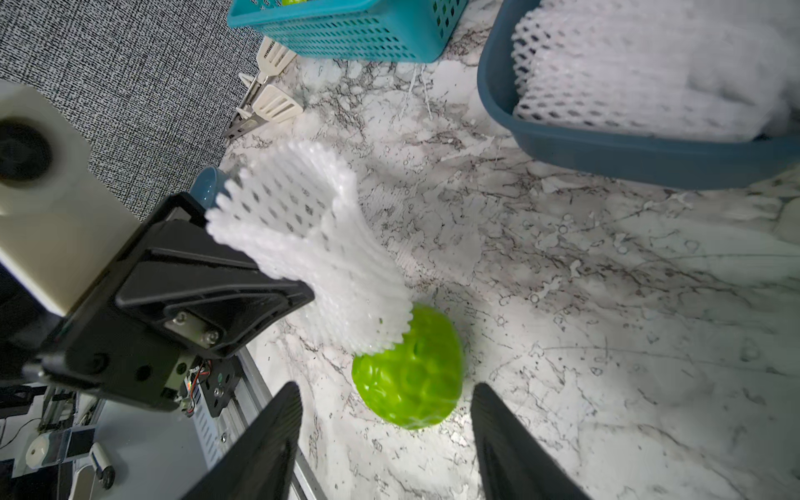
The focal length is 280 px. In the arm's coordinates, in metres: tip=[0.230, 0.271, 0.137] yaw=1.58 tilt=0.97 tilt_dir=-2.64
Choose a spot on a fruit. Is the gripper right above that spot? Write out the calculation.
Fruit: pixel (409, 379)
Where the gripper would land: (497, 378)
Error right in the picture ≈ -0.031 m
Error up in the picture ≈ 0.001 m
Picture right, in the arm's axes = (cos(yaw), sin(yaw)) = (cos(1.58), sin(1.58)) = (-0.009, 1.000)
Picture up, in the arm's axes = (-sin(yaw), cos(yaw)) = (-1.000, -0.009)
Move = error right × picture right + error up × picture up = -0.031 × (-0.009, 1.000) + 0.001 × (-1.000, -0.009) = (-0.001, -0.031) m
New position = tip + move = (0.230, 0.271) + (-0.001, -0.031) = (0.229, 0.240) m
Distance to move = √((-0.001)² + (-0.031)²) = 0.031 m
Lined up (within 0.02 m)? 0.031 ≥ 0.02, so no
